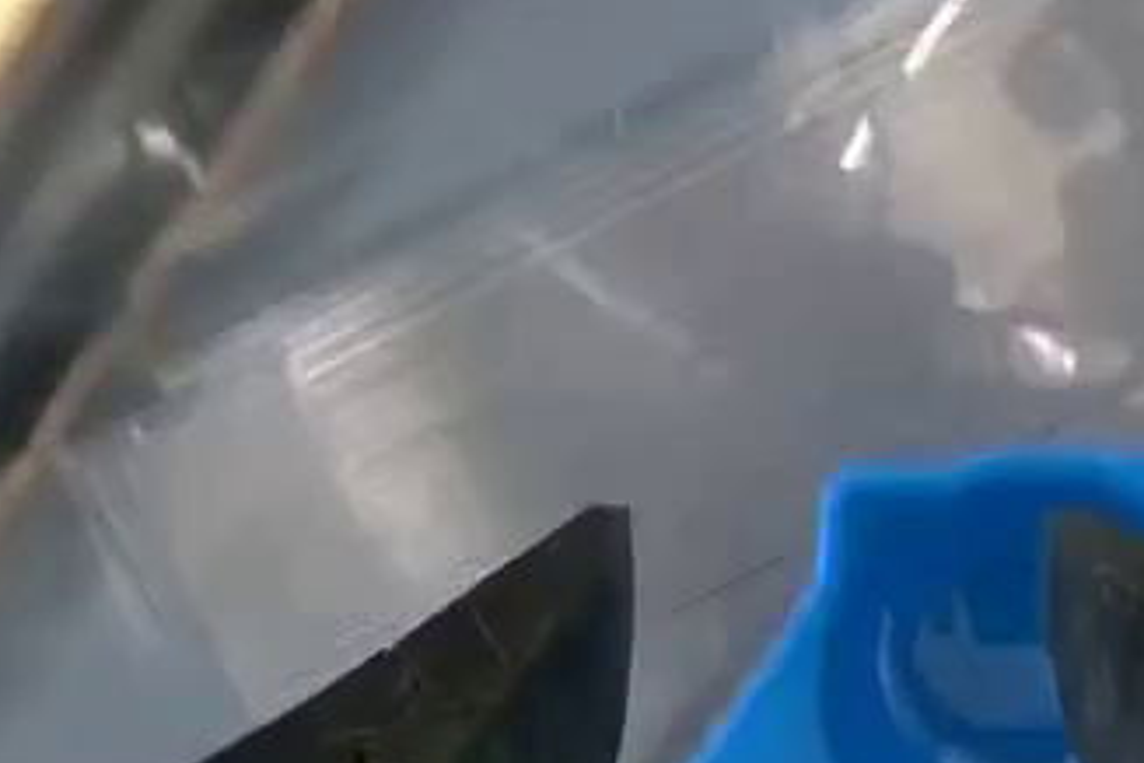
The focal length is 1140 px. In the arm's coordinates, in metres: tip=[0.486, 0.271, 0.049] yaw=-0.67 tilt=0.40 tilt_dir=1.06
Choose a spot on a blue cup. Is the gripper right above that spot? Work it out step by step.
Blue cup: at (1009, 680)
Spot straight below the gripper: (837, 526)
Gap right in the picture ≈ 0.019 m
Gap up in the picture ≈ -0.016 m
Picture right, in the arm's axes = (cos(yaw), sin(yaw)) = (cos(-0.67), sin(-0.67)) = (0.784, -0.621)
Picture up, in the arm's axes = (-sin(yaw), cos(yaw)) = (0.621, 0.784)
Move = gap right × picture right + gap up × picture up = 0.019 × (0.784, -0.621) + (-0.016) × (0.621, 0.784) = (0.005, -0.024) m
Goal = tip + move = (0.486, 0.271) + (0.005, -0.024) = (0.491, 0.247) m
Length of the move = √(0.005² + (-0.024)²) = 0.025 m
Lined up (within 0.02 m)? 0.025 ≥ 0.02, so no
